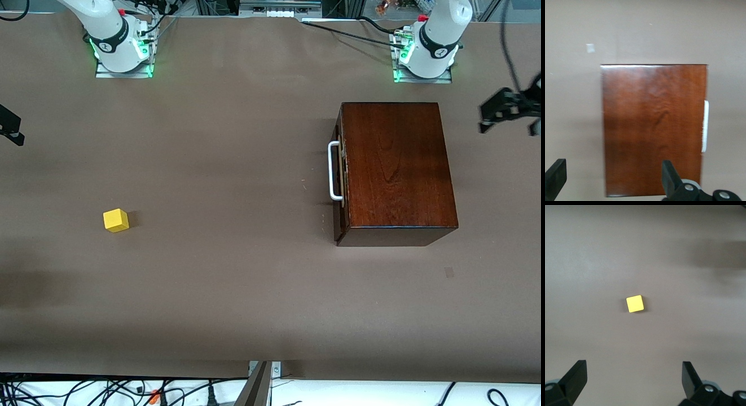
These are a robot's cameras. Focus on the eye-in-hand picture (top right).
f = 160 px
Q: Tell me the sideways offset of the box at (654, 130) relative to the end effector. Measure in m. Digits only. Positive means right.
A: 0.084
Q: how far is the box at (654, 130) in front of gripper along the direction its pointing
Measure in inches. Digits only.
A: 9.4
